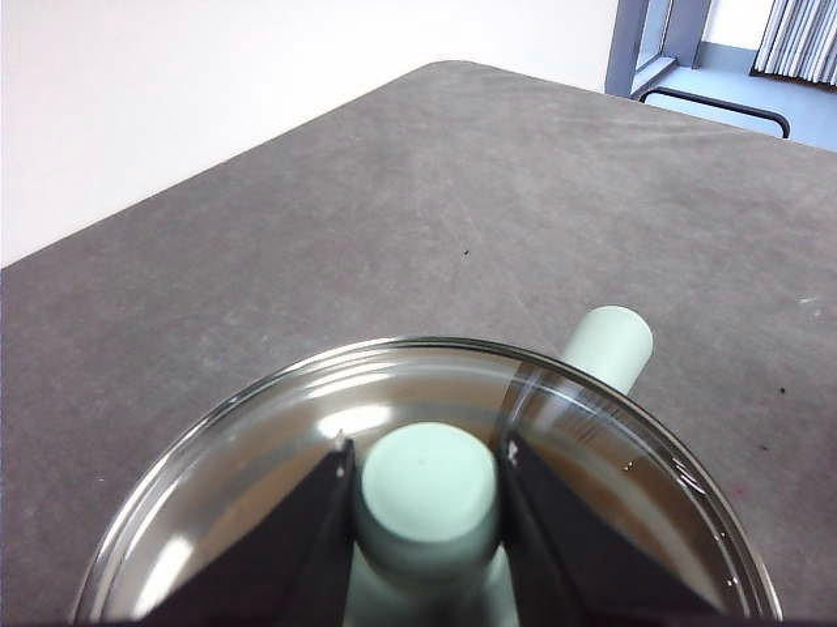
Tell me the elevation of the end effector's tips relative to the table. About 18.6cm.
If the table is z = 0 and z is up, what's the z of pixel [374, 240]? About 0.0cm.
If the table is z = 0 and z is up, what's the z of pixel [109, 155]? About 5.1cm.
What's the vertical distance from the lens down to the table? About 29.1cm.
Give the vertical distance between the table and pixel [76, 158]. About 5.8cm.
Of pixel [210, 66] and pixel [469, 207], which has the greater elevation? Pixel [210, 66].
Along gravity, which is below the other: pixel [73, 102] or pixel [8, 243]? Pixel [8, 243].
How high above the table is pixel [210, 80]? About 7.8cm.
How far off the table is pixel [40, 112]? About 10.2cm.
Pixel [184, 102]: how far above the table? About 6.8cm.
